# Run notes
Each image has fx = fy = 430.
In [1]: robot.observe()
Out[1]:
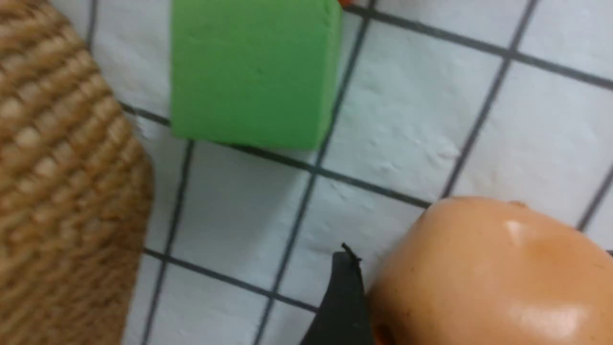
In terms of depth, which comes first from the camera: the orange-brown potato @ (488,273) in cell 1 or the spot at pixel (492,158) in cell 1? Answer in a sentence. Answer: Of the orange-brown potato @ (488,273) in cell 1 and the spot at pixel (492,158) in cell 1, the lower depth value goes to the orange-brown potato @ (488,273) in cell 1.
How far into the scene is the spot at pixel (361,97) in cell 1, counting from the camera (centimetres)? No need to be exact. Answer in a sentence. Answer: The range from the camera to the spot at pixel (361,97) in cell 1 is 12 centimetres.
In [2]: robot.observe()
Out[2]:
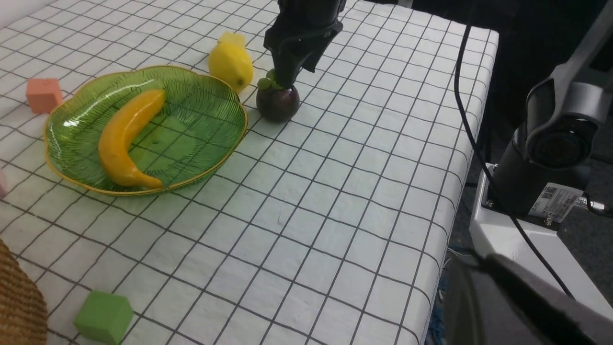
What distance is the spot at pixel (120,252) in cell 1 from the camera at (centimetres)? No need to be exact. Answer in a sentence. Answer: The range from the camera to the spot at pixel (120,252) in cell 1 is 13 centimetres.
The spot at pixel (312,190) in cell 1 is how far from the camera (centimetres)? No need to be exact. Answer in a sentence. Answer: The spot at pixel (312,190) in cell 1 appears at a camera distance of 13 centimetres.
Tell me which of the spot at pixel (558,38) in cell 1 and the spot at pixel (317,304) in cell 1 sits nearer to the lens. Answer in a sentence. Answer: Looking at the spot at pixel (558,38) in cell 1 and the spot at pixel (317,304) in cell 1, the camera sits closer to the spot at pixel (558,38) in cell 1.
